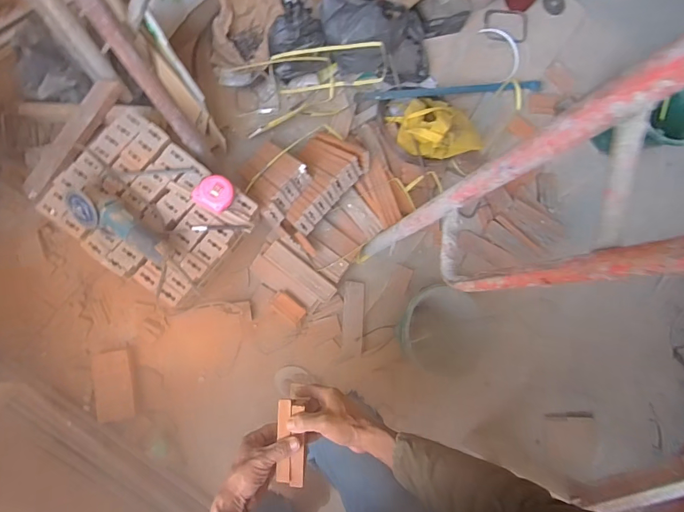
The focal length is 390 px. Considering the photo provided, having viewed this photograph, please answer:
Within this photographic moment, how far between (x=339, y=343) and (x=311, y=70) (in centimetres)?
90.7

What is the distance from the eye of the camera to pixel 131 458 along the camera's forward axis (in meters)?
1.008

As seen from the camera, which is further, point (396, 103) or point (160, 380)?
point (396, 103)

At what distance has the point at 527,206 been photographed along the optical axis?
1.390m

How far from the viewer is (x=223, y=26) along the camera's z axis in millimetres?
1232

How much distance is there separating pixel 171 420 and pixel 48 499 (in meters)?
0.312

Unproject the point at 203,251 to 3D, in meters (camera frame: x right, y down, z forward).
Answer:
(-0.355, -0.011, 0.994)

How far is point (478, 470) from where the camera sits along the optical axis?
461mm

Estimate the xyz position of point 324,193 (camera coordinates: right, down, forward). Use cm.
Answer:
(-5.1, -17.3, 111.6)

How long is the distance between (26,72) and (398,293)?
4.102 feet

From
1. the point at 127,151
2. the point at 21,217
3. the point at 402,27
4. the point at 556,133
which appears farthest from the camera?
the point at 402,27

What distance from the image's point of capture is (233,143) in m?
1.265

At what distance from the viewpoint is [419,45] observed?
1408 millimetres

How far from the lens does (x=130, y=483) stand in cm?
97.6

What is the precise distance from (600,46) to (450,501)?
5.682 feet

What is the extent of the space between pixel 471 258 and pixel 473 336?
26.2cm

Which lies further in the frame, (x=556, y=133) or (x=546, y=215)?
(x=546, y=215)

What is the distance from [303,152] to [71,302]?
0.826 meters

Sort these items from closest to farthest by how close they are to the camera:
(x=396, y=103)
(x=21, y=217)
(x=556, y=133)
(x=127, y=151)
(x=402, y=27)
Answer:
(x=556, y=133) < (x=127, y=151) < (x=21, y=217) < (x=402, y=27) < (x=396, y=103)

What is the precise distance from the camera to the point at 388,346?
1.258 m

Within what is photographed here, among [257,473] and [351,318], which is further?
[351,318]

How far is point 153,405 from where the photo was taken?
107.6 centimetres

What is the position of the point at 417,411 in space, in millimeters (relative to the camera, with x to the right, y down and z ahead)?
(234, 489, 1229)
